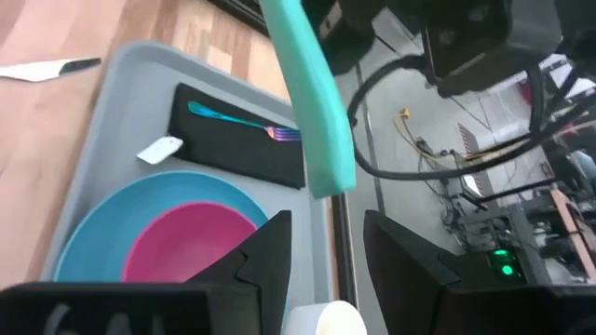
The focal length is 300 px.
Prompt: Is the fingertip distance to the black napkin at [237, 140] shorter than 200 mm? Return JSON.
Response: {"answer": false}

